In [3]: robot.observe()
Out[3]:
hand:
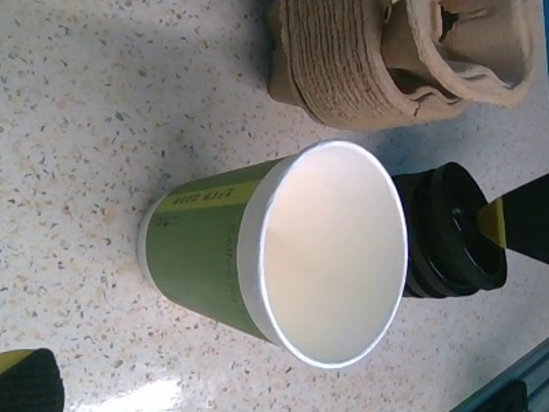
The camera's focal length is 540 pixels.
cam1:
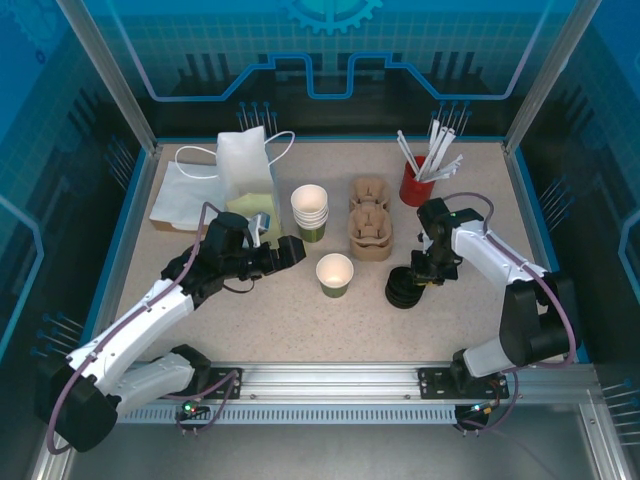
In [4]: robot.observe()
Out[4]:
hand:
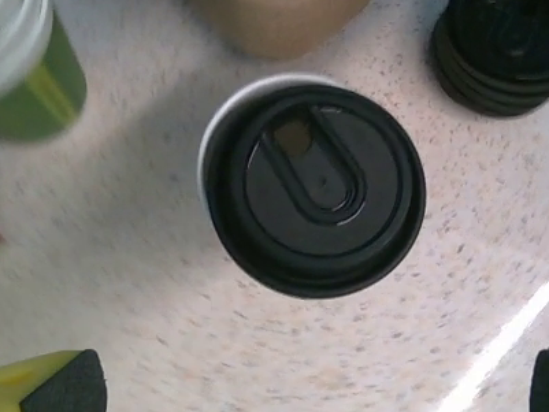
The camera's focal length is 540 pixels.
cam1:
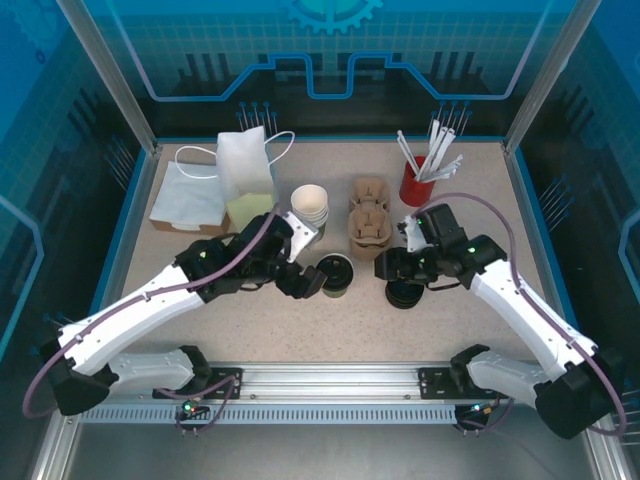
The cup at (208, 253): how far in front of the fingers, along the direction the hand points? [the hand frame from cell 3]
~103 millimeters
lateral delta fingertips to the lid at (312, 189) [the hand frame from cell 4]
2 millimeters to the left
